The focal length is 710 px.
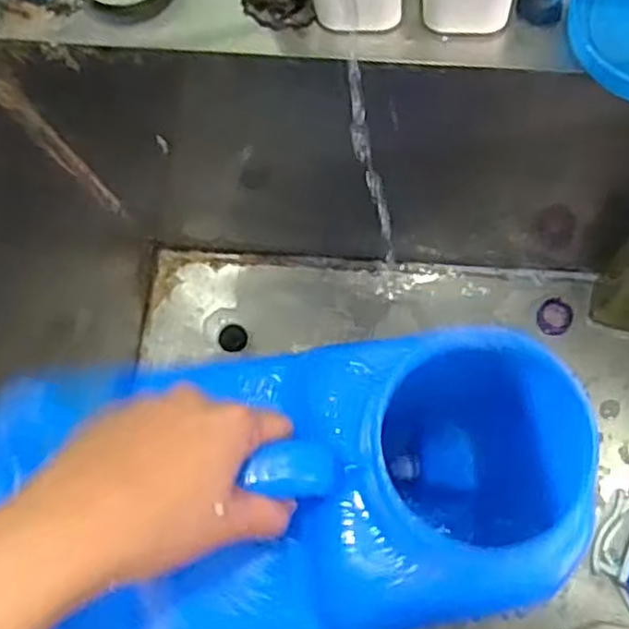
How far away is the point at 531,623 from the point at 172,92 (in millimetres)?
739

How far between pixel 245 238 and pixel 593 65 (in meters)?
0.53

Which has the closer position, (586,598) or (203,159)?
(586,598)

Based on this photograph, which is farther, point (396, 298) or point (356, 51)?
point (396, 298)

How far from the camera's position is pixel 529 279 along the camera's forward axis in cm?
81.6

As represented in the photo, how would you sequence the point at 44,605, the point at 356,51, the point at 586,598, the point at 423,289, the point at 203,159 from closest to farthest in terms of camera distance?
the point at 44,605
the point at 356,51
the point at 586,598
the point at 423,289
the point at 203,159

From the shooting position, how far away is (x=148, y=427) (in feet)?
1.00

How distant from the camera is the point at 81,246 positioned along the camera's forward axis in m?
0.80

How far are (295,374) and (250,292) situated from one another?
1.528 feet

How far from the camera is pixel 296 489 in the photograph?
347mm

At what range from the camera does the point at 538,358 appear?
1.161 feet

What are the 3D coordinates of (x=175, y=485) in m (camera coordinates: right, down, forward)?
(-0.053, 0.067, 0.291)

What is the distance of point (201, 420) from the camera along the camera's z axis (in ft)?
1.02

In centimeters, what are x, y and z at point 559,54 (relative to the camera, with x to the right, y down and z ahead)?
(16.6, -17.6, 45.8)

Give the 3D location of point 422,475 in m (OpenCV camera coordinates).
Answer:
(0.110, 0.161, 0.698)

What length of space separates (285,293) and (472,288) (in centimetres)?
22.4

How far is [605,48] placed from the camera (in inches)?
17.64

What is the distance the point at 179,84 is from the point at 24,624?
75.5cm

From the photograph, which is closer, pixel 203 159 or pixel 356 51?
pixel 356 51

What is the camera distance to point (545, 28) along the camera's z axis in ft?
1.52

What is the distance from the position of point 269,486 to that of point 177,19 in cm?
33.3

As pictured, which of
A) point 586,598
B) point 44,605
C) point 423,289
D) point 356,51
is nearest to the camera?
point 44,605

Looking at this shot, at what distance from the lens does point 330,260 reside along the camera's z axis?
866 millimetres
